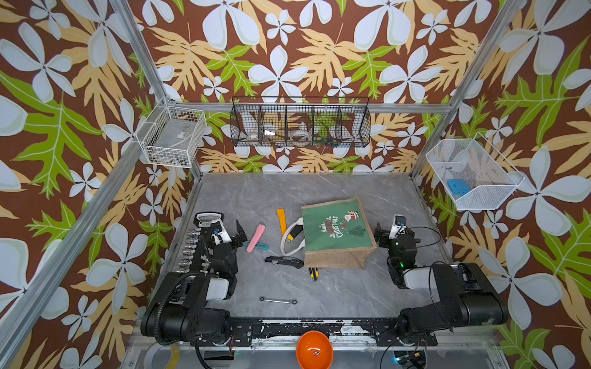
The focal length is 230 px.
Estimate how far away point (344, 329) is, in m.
0.769
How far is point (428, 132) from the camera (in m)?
1.058
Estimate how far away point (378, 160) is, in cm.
120.1
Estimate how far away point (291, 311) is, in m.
0.805
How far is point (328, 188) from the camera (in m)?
1.165
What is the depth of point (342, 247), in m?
0.797
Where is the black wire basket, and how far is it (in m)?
(271, 122), 1.012 m
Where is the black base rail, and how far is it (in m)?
(379, 332), 0.753 m
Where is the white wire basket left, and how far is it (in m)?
(170, 136), 0.865 m
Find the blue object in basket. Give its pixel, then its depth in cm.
(458, 186), 81.5 cm
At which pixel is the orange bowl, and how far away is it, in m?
(314, 351), 0.716 m
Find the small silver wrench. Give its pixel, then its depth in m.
(294, 302), 0.819 m
